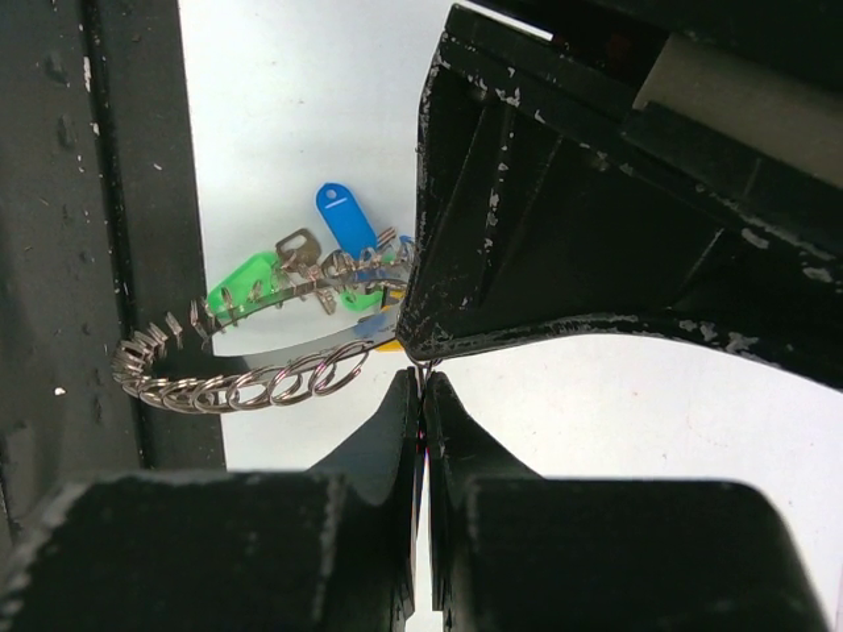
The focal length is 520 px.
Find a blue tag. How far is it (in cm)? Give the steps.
Position in the image: (340, 211)
Edges: (325, 184), (363, 249)
Size in the image = sqrt((363 - 325)^2 + (249 - 184)^2) = 75 px
Real size ≈ 4.3 cm
Depth = focal length * real size / size in the image = 520 * 4.3 / 75 = 29.8 cm
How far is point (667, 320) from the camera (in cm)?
8.2
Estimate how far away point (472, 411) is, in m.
0.367
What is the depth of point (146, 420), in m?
0.281
